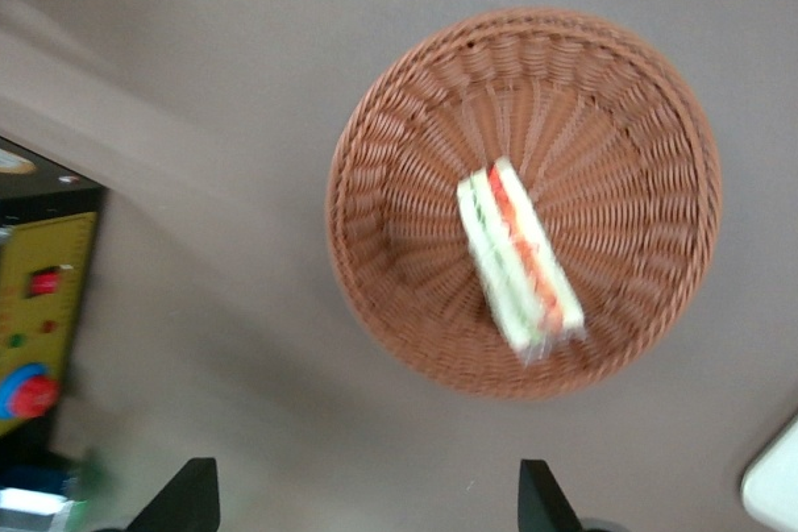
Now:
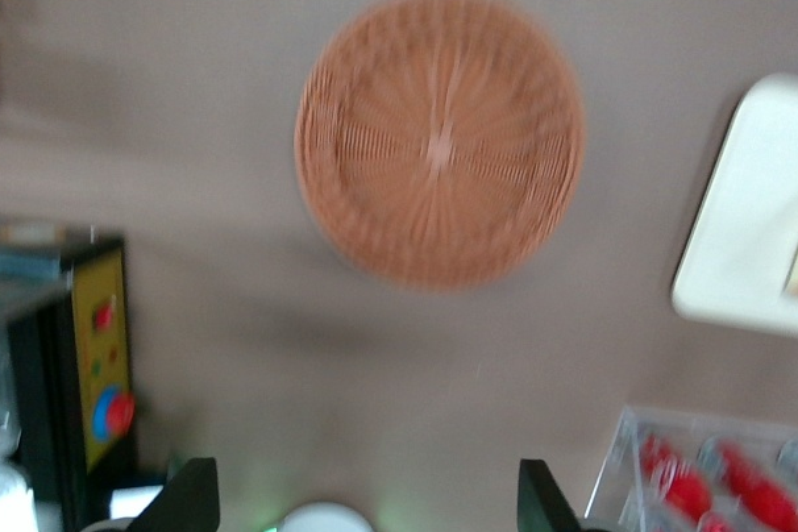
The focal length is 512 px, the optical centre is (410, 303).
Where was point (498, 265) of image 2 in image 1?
[538, 383]
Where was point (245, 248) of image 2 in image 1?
[243, 252]
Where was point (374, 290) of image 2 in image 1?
[379, 352]
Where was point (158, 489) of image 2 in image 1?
[53, 493]
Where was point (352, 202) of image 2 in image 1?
[385, 243]
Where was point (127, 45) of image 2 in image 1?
out of view
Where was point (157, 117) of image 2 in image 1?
[187, 66]
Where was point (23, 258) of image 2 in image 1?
out of view
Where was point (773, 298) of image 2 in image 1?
out of view
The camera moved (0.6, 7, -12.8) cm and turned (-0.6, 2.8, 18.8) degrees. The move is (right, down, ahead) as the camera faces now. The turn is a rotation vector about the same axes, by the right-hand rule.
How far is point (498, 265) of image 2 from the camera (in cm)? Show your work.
Match in image 1: (538, 383)
Lens distortion: small
Corrected for the turn = (538, 383) rotated by (0.6, -2.8, -18.8) degrees = (530, 336)
Parallax in y = 336 - 265 = 71 px
Pixels from centre = 336 - 303 = 33 px
Depth = (focal length * move down - pixels from centre * move ahead) / parallax = (512 * 7 - 33 * (-12.8)) / 71 = (3584 - (-422.4)) / 71 = 4006.4 / 71 = 56.4 cm
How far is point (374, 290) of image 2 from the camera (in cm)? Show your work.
Match in image 1: (379, 352)
Lens distortion: small
Corrected for the turn = (379, 352) rotated by (0.6, -2.8, -18.8) degrees = (371, 358)
Parallax in y = 358 - 290 = 68 px
Pixels from centre = 358 - 303 = 55 px
Depth = (focal length * move down - pixels from centre * move ahead) / parallax = (512 * 7 - 55 * (-12.8)) / 68 = (3584 - (-704)) / 68 = 4288 / 68 = 63.1 cm
